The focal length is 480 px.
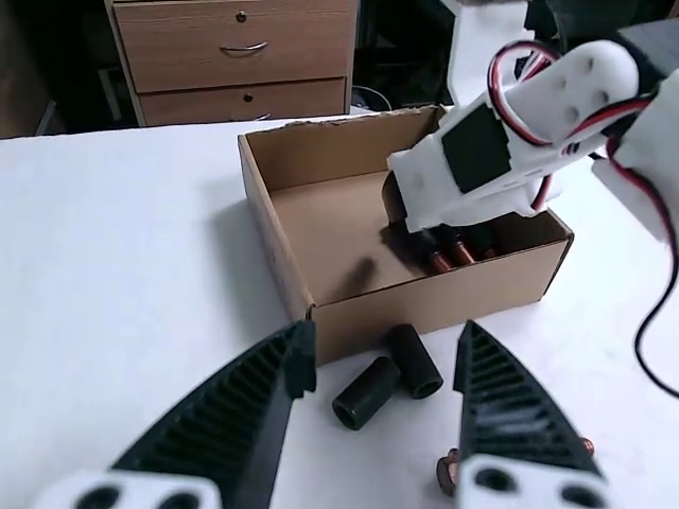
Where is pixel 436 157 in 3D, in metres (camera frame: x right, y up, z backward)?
(0.048, 0.042, -0.223)

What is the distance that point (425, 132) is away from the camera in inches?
13.83

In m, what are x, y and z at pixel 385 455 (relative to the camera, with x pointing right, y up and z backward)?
(0.024, -0.094, -0.219)

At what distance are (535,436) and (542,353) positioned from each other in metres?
0.196

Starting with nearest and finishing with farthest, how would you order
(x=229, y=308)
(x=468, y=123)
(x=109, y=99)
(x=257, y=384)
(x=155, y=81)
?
(x=257, y=384), (x=468, y=123), (x=229, y=308), (x=155, y=81), (x=109, y=99)

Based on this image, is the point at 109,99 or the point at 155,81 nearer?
the point at 155,81

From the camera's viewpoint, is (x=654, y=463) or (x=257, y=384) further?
(x=654, y=463)

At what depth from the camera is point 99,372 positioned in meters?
0.238

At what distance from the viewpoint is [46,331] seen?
0.251m

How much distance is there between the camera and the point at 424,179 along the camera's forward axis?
0.232 m

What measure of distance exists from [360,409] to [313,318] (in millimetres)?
46

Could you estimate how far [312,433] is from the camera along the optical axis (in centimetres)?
22.4

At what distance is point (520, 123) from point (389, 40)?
1561mm

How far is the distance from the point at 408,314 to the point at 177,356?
120mm

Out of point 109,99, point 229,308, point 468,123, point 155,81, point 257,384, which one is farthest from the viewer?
point 109,99

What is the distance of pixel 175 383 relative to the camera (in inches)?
9.30

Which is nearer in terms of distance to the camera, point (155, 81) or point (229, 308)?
point (229, 308)

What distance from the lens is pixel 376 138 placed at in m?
0.342

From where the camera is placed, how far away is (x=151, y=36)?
0.909 m

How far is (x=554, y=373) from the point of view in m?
0.254

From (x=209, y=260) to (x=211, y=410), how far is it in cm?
20.6

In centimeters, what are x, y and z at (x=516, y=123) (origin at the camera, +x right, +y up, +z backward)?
(7.0, 4.8, -18.3)

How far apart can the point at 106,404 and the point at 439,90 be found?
1.395 meters
